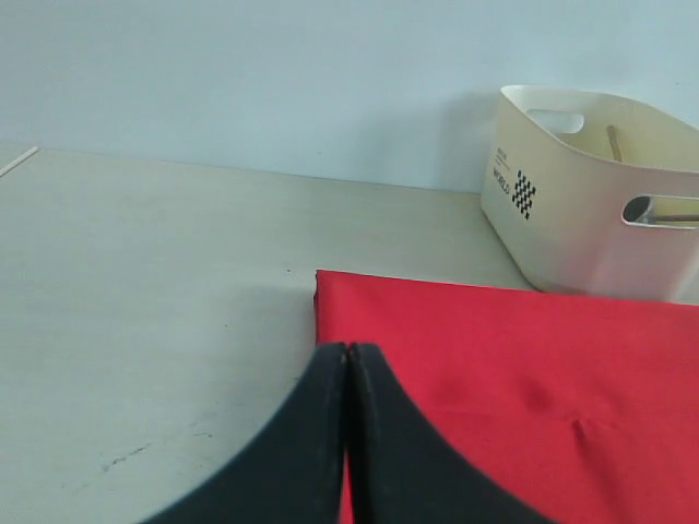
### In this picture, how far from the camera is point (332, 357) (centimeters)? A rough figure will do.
11 centimeters.

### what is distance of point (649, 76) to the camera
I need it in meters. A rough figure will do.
0.62 meters.

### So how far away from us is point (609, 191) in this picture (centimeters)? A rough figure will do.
43 centimeters.

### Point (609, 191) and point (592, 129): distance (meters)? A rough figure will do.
0.26 meters.

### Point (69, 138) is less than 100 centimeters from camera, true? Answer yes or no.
Yes.

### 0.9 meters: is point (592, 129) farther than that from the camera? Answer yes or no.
No.

